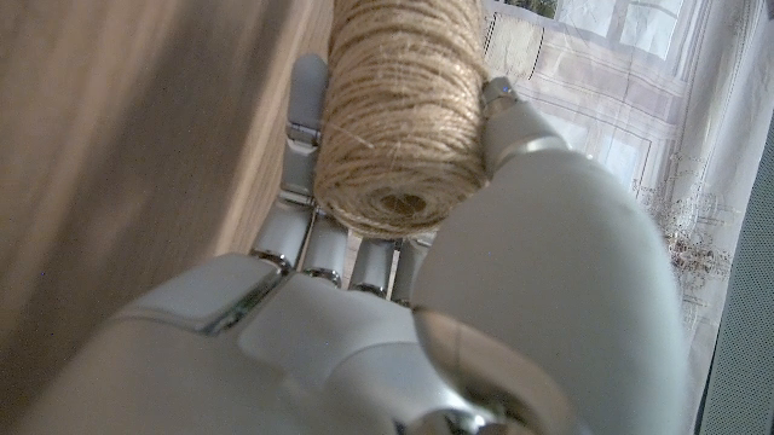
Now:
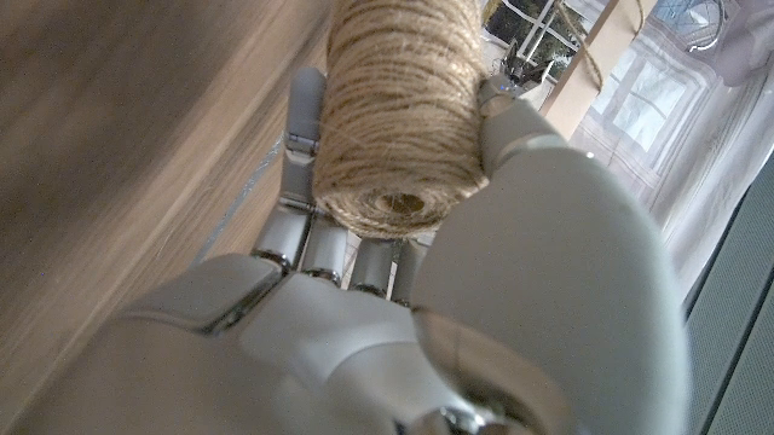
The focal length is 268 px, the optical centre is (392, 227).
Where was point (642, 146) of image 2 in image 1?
[659, 55]
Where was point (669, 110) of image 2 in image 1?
[678, 7]
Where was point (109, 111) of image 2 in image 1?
[110, 217]
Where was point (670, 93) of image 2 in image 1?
out of view
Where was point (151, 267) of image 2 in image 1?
hidden
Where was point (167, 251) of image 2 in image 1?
hidden
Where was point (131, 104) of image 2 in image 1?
[132, 199]
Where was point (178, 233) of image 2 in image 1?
hidden
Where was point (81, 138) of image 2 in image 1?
[88, 260]
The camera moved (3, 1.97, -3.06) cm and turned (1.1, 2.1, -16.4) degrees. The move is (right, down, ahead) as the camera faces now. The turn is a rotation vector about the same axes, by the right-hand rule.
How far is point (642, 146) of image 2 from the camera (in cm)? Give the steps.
Match in image 1: (659, 55)
Lens distortion: small, but non-square pixels can throw off triangulation
Depth ≈ 63.5 cm
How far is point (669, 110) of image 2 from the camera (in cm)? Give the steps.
Match in image 1: (678, 7)
Lens distortion: small, but non-square pixels can throw off triangulation
Depth ≈ 64.0 cm
